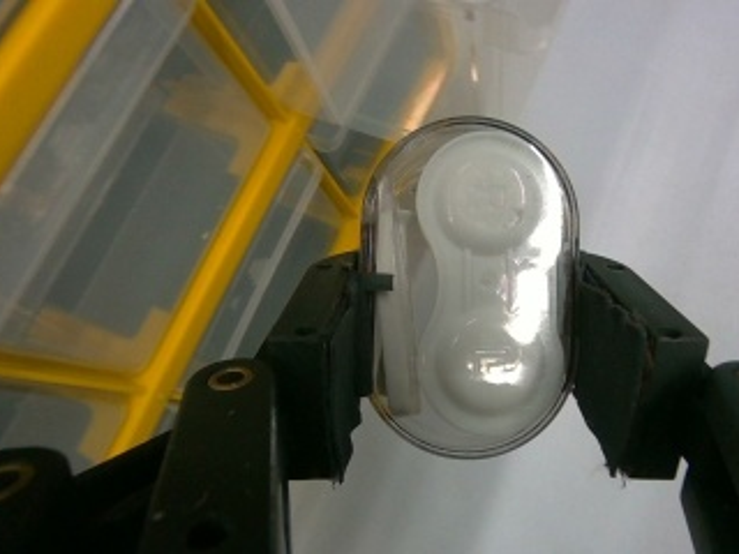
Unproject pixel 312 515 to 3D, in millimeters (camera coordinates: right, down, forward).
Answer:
(-30, 131, 278)

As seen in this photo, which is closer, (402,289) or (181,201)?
(402,289)

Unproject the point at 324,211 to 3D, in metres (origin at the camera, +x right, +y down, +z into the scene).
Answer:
(-0.024, -0.036, 0.280)

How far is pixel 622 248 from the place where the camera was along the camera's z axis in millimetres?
277

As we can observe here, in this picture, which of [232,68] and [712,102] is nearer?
[232,68]

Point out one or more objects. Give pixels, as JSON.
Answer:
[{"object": "small clear oval case", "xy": [472, 282]}]

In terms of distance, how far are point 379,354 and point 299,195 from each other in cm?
15.8

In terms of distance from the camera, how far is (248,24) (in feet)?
0.563

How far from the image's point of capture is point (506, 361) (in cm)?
7.8

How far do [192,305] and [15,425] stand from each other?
0.066 m

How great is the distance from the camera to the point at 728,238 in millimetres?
262

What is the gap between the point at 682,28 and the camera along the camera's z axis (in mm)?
309

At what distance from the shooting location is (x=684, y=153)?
28.4 cm

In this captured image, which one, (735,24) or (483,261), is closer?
(483,261)

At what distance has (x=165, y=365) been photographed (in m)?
0.197

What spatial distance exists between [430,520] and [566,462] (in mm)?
78

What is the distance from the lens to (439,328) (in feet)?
0.266

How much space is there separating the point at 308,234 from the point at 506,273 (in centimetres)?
20.3
